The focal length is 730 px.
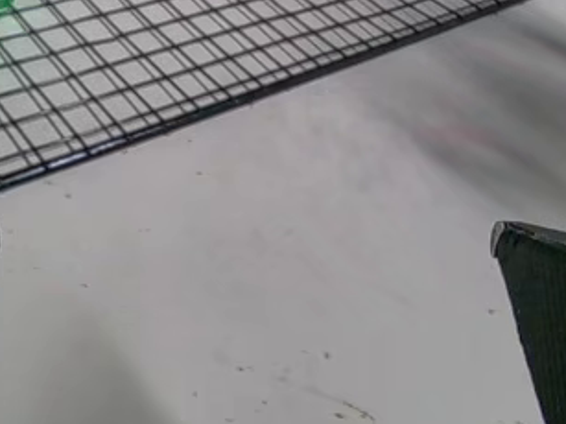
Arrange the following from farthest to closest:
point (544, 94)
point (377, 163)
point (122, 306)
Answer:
point (544, 94)
point (377, 163)
point (122, 306)

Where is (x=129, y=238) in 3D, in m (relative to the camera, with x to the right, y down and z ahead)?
(-0.037, 0.006, 0.173)

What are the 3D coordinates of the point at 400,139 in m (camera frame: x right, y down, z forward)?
(0.035, -0.022, 0.228)

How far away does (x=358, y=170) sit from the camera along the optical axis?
0.699ft

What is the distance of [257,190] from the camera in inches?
7.73

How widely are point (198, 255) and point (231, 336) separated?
2.4 cm

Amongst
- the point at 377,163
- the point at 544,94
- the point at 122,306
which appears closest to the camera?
the point at 122,306

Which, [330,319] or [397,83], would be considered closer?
[330,319]

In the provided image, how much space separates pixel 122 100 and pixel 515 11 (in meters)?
0.175

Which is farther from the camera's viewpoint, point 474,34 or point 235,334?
point 474,34

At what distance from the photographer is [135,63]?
0.727 ft

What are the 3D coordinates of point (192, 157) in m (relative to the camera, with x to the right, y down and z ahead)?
(-0.025, -0.015, 0.198)

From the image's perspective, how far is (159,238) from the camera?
6.91 inches

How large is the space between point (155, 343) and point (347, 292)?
0.050 m

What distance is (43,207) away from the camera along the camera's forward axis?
0.172m

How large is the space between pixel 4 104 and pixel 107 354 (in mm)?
86

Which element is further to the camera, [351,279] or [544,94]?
[544,94]

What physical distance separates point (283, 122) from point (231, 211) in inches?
1.70

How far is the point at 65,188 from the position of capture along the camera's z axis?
0.178 metres

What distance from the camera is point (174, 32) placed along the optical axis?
238 millimetres

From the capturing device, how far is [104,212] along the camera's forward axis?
17.6 centimetres

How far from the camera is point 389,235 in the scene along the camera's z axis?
0.197m

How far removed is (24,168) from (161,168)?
3.6cm
